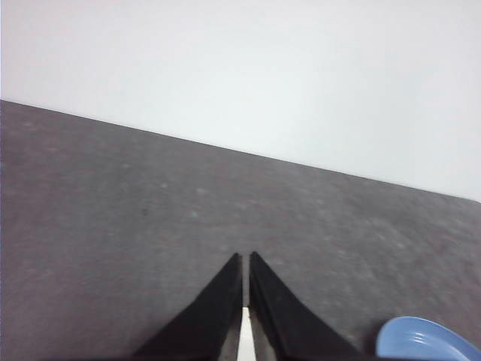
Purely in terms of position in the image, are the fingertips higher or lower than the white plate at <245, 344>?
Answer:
Higher.
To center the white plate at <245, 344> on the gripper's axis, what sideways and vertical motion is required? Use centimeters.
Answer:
Left by 0.2 cm / down by 23.2 cm.
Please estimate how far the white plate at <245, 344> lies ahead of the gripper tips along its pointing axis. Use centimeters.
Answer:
18.7 cm.
